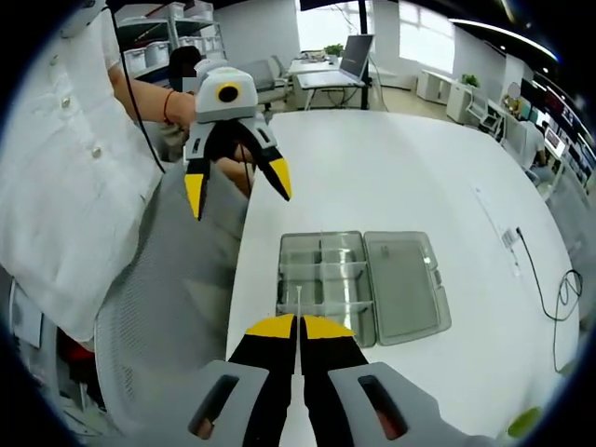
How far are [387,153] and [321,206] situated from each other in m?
0.278

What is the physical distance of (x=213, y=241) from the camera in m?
0.317

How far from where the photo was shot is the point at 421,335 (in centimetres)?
18.7

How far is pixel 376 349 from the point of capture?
21.4 cm

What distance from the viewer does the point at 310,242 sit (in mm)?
295

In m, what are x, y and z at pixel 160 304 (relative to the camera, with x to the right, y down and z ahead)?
(-0.179, 0.099, 0.195)

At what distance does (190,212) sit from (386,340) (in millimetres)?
335

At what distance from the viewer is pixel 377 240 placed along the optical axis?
28.2 centimetres

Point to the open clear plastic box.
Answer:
(282, 280)

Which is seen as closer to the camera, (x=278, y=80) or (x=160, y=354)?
(x=160, y=354)

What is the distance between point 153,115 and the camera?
0.734ft

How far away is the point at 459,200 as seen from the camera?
35.3cm

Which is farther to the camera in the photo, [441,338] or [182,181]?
[182,181]

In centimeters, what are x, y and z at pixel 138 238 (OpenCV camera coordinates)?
(-21.0, 1.5, 19.4)

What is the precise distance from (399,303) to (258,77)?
2926 millimetres

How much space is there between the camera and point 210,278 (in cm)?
28.6

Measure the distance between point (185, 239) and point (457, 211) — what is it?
1.764 ft

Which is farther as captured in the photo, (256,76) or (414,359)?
(256,76)

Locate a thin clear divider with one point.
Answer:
[298, 303]
